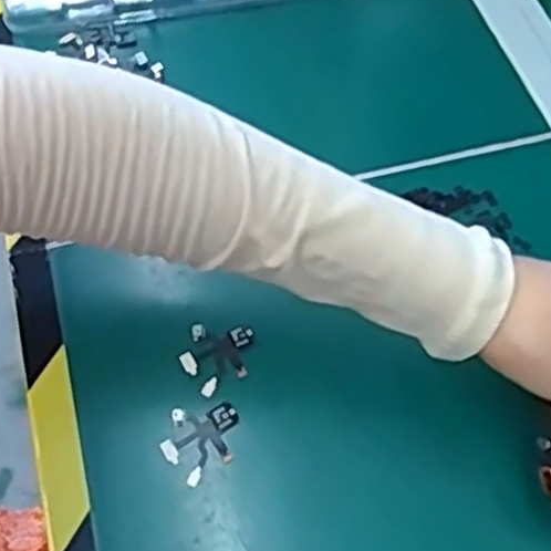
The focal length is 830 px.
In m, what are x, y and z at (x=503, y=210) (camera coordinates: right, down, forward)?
(0.121, -0.035, 0.440)

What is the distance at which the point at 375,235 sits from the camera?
0.988 feet

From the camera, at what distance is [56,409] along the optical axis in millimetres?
378

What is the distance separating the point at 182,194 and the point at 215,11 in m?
0.251

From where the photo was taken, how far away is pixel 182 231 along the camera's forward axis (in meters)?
0.308

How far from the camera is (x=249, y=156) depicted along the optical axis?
0.979 ft

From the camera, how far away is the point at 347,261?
1.001 feet

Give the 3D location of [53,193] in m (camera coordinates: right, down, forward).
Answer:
(-0.079, -0.029, 0.290)

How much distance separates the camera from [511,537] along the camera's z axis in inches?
16.39

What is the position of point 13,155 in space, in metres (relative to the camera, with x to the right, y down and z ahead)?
(-0.090, -0.042, 0.281)

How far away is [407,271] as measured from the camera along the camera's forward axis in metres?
0.303

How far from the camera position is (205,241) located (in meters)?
0.309

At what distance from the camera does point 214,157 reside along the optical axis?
0.965 ft
